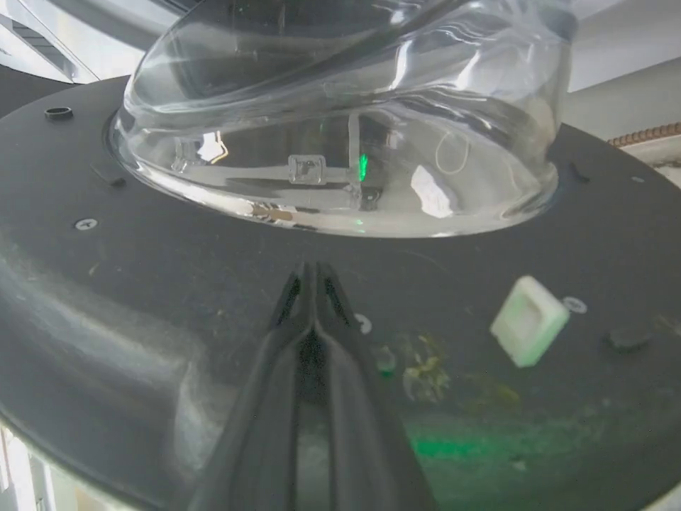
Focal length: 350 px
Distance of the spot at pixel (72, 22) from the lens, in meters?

0.287 m

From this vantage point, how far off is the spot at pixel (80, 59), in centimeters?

35.9 cm

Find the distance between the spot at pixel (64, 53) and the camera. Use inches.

13.6 in

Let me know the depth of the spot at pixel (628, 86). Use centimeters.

51.8 cm

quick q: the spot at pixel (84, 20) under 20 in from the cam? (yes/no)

Yes

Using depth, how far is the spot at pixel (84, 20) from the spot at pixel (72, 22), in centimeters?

1.2 cm

